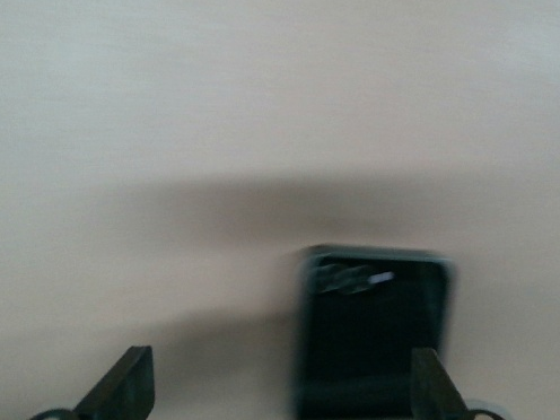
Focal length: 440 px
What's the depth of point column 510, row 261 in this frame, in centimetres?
Around 22.1 centimetres.

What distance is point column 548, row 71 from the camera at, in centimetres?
Around 20.4 centimetres.

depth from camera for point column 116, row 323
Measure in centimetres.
Around 20.1 centimetres.

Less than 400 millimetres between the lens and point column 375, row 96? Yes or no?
Yes.

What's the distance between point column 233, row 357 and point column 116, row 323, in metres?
Around 0.055 metres.

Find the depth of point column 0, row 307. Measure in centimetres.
Around 19.3 centimetres.

